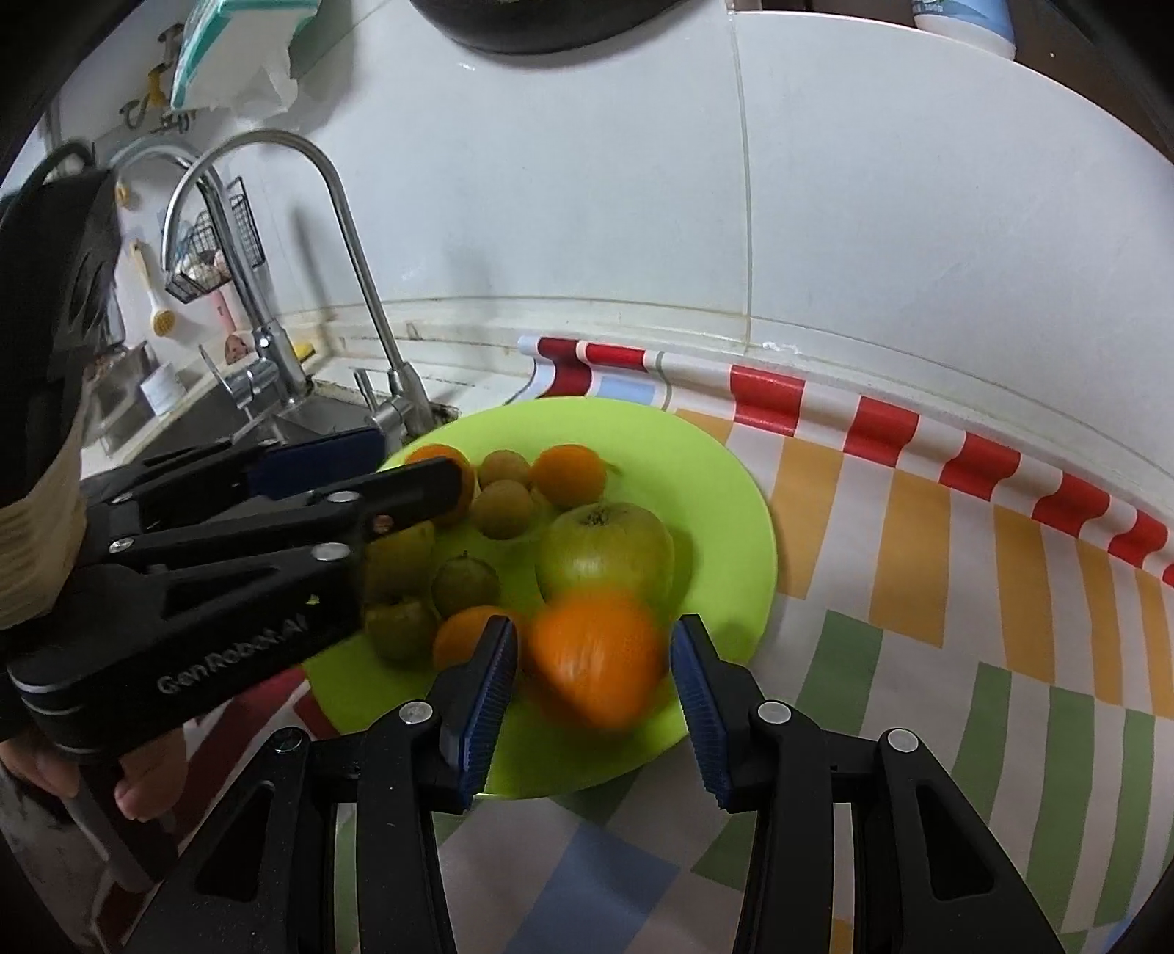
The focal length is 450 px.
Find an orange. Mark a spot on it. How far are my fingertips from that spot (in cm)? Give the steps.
Where the fingertips would meet: pixel (597, 629), depth ≈ 12.9 cm
Orange: pixel (569, 475), depth ≈ 20.9 cm
Forward = object depth − fingertip depth = 20.9 − 12.9 = 8.0 cm
Right of the fingertips ≈ -1.2 cm
Down from the fingertips ≈ -5.0 cm
Distance = √(forward² + right² + down²) = √(8.0² + (-1.2)² + (-5.0)²) = 9.5 cm
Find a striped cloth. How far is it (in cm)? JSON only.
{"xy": [968, 594], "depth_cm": 15.7}
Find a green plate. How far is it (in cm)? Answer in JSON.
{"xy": [666, 465], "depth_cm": 22.6}
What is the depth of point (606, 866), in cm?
11.2
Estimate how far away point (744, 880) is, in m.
0.10
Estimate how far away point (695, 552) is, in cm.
18.7
